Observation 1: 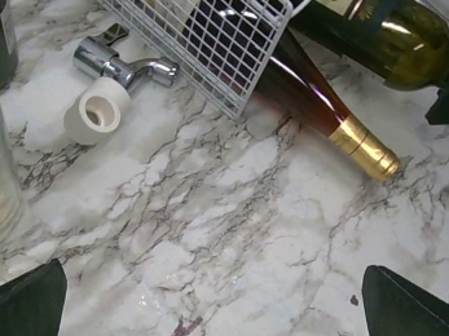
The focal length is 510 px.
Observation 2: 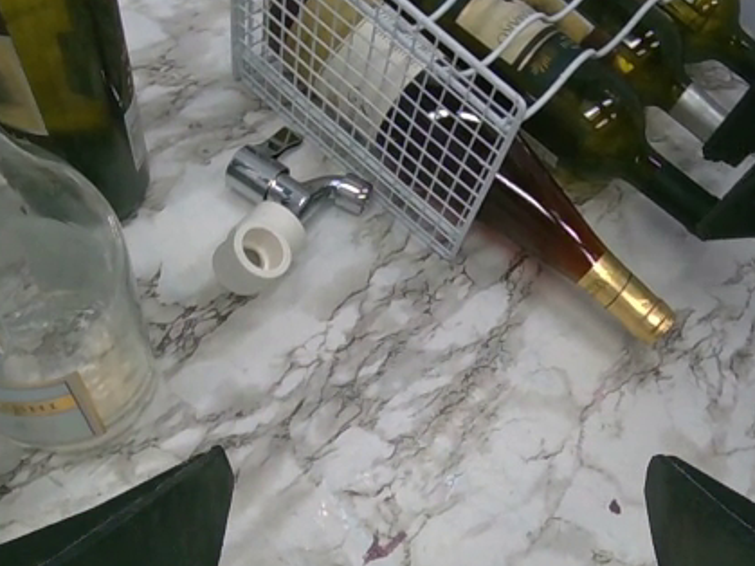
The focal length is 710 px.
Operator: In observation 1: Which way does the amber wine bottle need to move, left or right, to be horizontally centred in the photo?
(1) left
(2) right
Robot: 1
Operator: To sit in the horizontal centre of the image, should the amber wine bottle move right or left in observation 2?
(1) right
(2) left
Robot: 1
